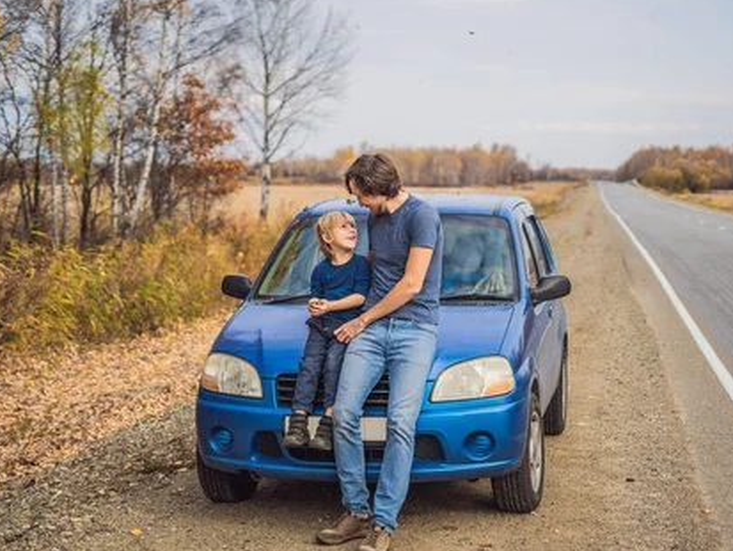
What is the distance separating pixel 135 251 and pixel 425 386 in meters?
10.5

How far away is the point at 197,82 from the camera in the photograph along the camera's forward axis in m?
27.0

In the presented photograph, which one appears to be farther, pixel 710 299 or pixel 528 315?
pixel 710 299

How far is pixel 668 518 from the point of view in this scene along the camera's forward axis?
500 centimetres

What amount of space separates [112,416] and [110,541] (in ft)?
9.72

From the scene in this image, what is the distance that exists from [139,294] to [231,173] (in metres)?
20.6

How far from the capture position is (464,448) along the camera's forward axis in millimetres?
4773

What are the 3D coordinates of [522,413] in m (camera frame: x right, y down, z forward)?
(0.78, 0.69, 4.89)

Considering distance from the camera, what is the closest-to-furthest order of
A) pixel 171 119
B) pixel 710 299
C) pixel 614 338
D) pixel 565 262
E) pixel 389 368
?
pixel 389 368 → pixel 614 338 → pixel 710 299 → pixel 565 262 → pixel 171 119

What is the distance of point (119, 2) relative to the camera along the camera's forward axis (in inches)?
769

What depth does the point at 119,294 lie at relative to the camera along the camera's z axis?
39.6 feet

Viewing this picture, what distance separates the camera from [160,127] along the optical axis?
2174 cm

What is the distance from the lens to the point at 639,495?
540 cm

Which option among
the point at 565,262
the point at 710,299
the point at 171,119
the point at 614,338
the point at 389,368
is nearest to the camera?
the point at 389,368

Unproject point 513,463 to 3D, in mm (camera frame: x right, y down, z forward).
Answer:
(731, 928, 4841)

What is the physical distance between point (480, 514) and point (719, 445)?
2.17 meters

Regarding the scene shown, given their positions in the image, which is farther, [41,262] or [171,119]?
[171,119]

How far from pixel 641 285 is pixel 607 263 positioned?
413 cm

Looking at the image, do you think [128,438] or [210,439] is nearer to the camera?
[210,439]

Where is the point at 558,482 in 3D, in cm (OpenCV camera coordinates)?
(112, 121, 569)

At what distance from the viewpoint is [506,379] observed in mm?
4838

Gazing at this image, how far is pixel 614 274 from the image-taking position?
18207 mm

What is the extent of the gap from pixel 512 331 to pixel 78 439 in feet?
11.7
